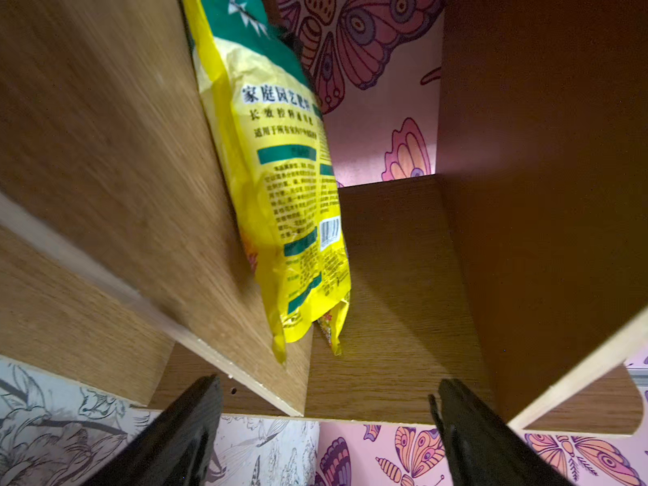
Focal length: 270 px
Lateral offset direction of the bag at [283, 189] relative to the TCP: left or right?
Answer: Left
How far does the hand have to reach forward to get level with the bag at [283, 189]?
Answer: 5.4 centimeters
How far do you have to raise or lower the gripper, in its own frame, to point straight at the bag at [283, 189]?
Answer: Up by 5.2 centimeters
